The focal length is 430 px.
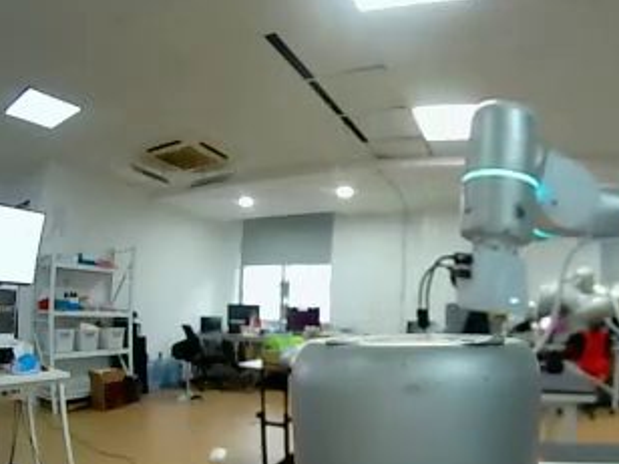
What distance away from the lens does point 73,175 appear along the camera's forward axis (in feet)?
14.392

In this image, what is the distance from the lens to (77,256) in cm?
421.3

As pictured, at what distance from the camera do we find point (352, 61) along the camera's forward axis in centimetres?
263.9

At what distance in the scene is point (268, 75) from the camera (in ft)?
9.394

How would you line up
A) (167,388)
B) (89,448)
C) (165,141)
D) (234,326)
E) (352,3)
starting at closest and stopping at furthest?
(352,3) → (89,448) → (165,141) → (167,388) → (234,326)

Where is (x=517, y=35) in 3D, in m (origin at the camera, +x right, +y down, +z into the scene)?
(1.100, -1.217, 2.096)

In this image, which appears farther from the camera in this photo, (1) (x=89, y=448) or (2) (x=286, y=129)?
(2) (x=286, y=129)

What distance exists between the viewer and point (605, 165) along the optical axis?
343.5 cm

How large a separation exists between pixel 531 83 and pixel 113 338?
4.704 metres

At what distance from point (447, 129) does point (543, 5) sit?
5.468ft

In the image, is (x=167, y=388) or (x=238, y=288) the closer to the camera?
(x=167, y=388)

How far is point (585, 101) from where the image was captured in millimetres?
2562

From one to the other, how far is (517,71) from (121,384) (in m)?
4.556

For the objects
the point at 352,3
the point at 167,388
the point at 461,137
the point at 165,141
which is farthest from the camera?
the point at 167,388

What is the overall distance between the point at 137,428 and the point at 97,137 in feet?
8.621

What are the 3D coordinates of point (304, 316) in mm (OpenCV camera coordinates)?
(-74, 1052, 5310)

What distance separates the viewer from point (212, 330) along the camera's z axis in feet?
18.643

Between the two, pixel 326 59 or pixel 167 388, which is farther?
pixel 167 388

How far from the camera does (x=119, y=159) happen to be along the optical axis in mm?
4276

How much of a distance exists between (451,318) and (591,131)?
3.370 metres

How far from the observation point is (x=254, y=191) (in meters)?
5.118

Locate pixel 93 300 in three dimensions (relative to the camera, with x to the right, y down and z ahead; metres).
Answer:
(-2.590, 0.644, 4.531)

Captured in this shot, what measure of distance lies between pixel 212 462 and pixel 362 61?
2.828 m
